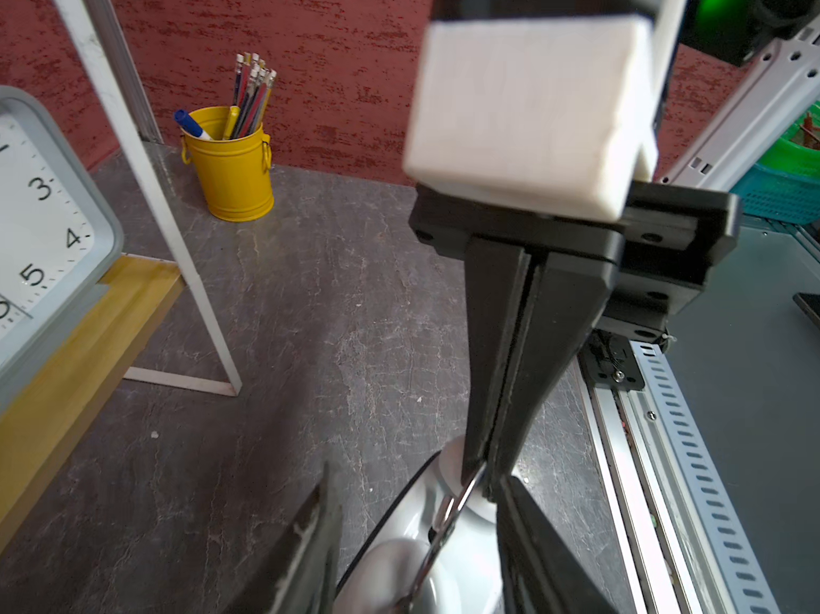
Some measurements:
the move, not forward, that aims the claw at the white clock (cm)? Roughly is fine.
20 left, then 3 up
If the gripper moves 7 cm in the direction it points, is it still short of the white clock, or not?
Yes.
